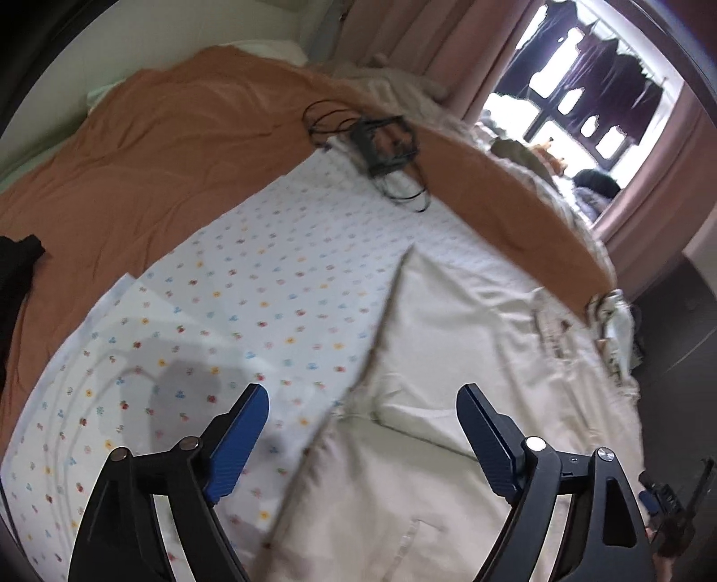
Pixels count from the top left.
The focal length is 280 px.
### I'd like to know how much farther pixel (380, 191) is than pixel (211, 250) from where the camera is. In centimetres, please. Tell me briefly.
By about 23.0 centimetres.

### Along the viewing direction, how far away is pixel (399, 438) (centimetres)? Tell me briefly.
Estimated at 23.0 centimetres.

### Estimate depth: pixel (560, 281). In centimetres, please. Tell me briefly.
About 64.4 centimetres from the camera.

